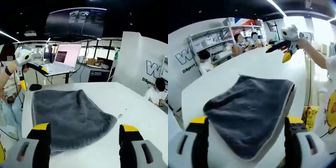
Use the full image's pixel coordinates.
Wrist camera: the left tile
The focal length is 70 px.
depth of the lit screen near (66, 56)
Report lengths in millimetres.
That's 662 millimetres.
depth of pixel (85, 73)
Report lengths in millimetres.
That's 2459 millimetres.
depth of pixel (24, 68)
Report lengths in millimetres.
That's 284 millimetres.
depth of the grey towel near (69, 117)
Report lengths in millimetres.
That's 286 millimetres.
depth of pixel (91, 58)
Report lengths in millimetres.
That's 2980 millimetres.
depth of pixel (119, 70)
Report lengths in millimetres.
That's 2648 millimetres.
